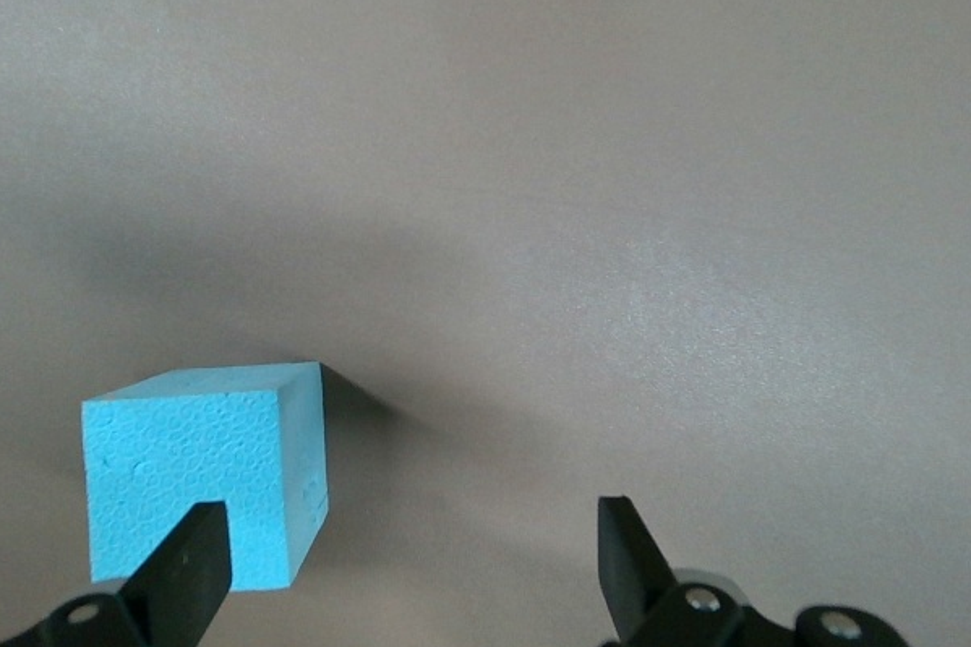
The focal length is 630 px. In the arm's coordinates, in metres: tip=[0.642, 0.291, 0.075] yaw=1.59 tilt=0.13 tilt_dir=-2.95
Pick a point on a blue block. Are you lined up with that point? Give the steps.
Blue block: pixel (180, 438)
Spot straight below the gripper: (431, 436)
Gap right in the picture ≈ -0.070 m
Gap up in the picture ≈ 0.014 m
Picture right, in the arm's axes = (cos(yaw), sin(yaw)) = (cos(1.59), sin(1.59)) = (-0.019, 1.000)
Picture up, in the arm's axes = (-sin(yaw), cos(yaw)) = (-1.000, -0.019)
Move = gap right × picture right + gap up × picture up = -0.070 × (-0.019, 1.000) + 0.014 × (-1.000, -0.019) = (-0.013, -0.070) m
New position = tip + move = (0.642, 0.291) + (-0.013, -0.070) = (0.629, 0.221) m
Distance to move = √((-0.013)² + (-0.070)²) = 0.071 m
Lined up (within 0.02 m)? 0.071 ≥ 0.02, so no
